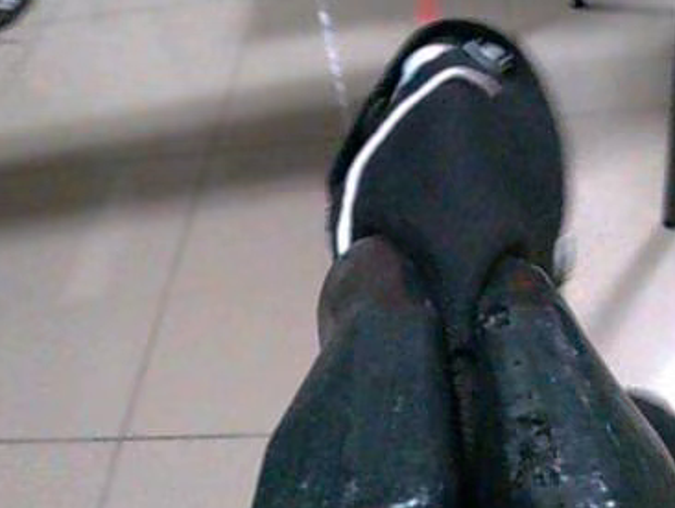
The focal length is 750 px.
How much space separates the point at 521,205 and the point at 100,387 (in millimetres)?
979

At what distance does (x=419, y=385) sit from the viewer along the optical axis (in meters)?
0.07

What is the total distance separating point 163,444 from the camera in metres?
0.93

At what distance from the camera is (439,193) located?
0.302 feet

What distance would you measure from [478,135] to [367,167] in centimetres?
1.5

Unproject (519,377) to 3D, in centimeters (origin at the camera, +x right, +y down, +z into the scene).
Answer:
(1.6, 1.1, 6.4)

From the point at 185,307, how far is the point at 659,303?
61.7 centimetres

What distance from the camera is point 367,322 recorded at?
0.235 feet

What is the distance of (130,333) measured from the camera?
3.427ft

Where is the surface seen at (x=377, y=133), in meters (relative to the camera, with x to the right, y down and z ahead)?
(0.006, -0.016, 0.102)

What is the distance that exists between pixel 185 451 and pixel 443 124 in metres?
0.87

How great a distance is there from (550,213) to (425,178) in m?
0.02

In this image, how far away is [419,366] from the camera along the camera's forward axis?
0.07 metres

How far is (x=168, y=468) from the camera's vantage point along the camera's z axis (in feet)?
2.97

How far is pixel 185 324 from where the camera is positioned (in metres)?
1.03

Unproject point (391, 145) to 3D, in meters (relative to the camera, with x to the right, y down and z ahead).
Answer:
(0.007, -0.015, 0.099)

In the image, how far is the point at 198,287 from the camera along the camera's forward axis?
1.06 meters

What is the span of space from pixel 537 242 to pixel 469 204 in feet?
0.04

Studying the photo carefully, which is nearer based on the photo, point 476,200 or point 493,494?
point 493,494
